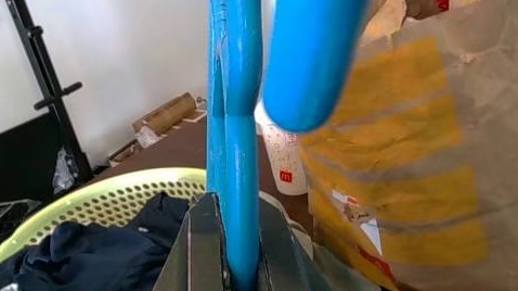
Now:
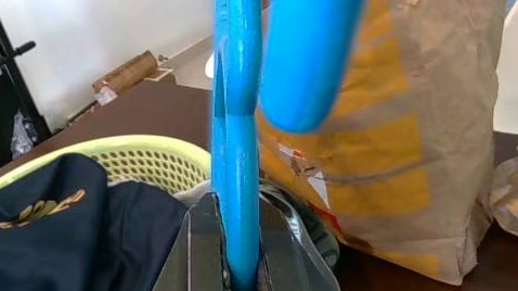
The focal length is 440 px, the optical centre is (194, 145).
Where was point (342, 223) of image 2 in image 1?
[395, 271]
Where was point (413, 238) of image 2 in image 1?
[469, 289]
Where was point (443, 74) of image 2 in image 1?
[499, 128]
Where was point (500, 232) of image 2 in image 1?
out of view
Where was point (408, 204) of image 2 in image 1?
[464, 255]
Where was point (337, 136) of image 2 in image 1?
[392, 184]
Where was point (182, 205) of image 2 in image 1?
hidden
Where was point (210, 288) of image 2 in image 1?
on the gripper
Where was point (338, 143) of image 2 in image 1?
[392, 192]
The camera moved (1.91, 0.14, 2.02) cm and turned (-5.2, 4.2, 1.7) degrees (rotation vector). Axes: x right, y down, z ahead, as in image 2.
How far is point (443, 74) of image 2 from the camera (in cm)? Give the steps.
In image 1: (499, 128)
Lens distortion: small
Corrected for the turn = (499, 128) rotated by (5.2, -4.2, -1.7) degrees = (455, 81)
Shift in x = 455 − 443 = 12 px
Pixels from centre = 455 − 194 = 261 px
Depth = (focal length × move right − pixels from centre × move ahead) / shift = (440 × 1.91 − 261 × 2.02) / 12 = (840.4 − 527.22) / 12 = 313.18 / 12 = 26.1 cm
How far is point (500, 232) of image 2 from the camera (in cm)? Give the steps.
In image 1: out of view, so can't triangulate
Estimated depth ≈ 34.9 cm
